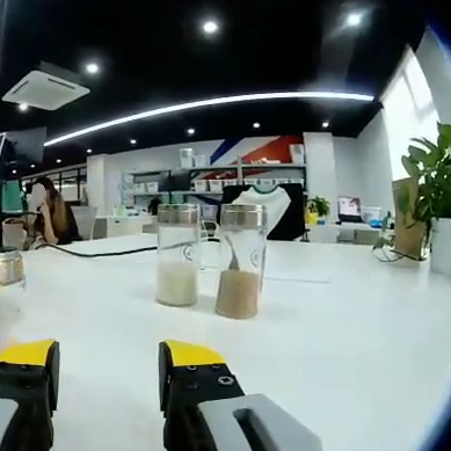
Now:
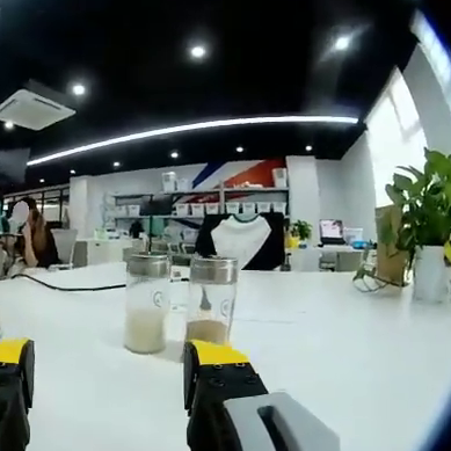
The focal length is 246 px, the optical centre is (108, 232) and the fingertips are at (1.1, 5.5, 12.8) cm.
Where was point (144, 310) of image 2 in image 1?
[175, 263]
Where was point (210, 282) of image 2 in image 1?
[240, 228]
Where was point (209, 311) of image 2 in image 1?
[238, 269]
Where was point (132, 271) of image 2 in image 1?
[163, 221]
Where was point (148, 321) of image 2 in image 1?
[181, 275]
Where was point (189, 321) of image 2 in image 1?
[222, 272]
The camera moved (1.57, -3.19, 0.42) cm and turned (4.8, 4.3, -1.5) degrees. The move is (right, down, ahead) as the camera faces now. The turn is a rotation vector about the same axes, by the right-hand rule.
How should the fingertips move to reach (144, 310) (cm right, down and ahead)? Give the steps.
Match in image 1: (175, 263)
Lens distortion: too large to triangulate
Depth: about 27.4 cm
Right of the camera: about 4.1 cm
Down from the camera: about 9.0 cm
From the fingertips = (right, down, depth) - fingertips = (4.1, 9.0, 27.4) - (1.1, 5.5, 12.8) = (3.0, 3.5, 14.6) cm
Would the fingertips close on that exact spot? no
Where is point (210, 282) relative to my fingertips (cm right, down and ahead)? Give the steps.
Match in image 1: (240, 228)
Lens distortion: too large to triangulate
Depth: about 22.9 cm
Right of the camera: about 10.2 cm
Down from the camera: about 5.0 cm
From the fingertips = (right, down, depth) - fingertips = (10.2, 5.0, 22.9) - (1.1, 5.5, 12.8) = (9.1, -0.5, 10.1) cm
Would the fingertips close on that exact spot? no
